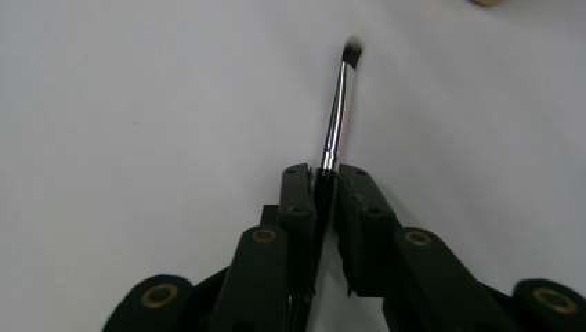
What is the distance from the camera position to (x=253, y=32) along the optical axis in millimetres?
118

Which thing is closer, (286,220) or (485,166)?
(286,220)

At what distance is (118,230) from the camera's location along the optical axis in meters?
0.108

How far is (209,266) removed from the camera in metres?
0.105

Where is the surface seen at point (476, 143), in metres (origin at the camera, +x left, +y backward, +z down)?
(-0.067, -0.109, -0.009)

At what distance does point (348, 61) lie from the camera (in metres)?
0.114

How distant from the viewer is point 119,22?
12.0 centimetres

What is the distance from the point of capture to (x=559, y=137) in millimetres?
108

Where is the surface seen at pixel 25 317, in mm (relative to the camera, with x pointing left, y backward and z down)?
(93, -104, 52)

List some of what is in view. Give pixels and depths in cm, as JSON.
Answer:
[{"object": "slim makeup brush", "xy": [335, 125], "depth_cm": 11.0}]

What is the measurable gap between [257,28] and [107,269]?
10.6 cm

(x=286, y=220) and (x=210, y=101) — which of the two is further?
(x=210, y=101)

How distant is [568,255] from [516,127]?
47 millimetres

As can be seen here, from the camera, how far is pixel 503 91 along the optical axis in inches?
4.39

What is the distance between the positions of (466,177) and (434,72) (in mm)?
41

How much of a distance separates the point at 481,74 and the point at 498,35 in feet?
0.058

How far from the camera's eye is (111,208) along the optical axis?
109mm
